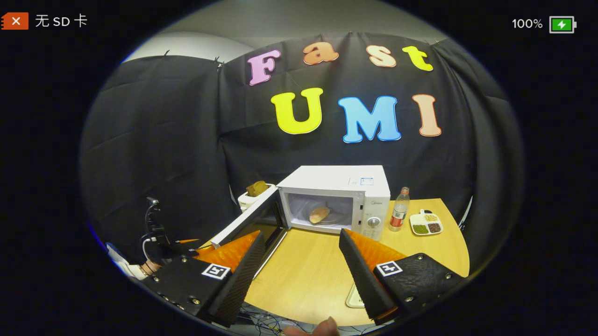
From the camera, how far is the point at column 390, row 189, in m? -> 0.791 meters
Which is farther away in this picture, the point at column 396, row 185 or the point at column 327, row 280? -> The point at column 396, row 185
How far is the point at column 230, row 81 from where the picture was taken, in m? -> 0.855 meters
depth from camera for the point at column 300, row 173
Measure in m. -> 0.693 meters
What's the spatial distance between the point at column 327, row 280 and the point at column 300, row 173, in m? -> 0.518 meters
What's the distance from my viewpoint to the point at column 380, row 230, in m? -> 0.429 meters
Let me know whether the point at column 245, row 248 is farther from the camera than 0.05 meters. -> Yes
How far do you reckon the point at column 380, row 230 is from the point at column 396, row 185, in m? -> 0.481 meters
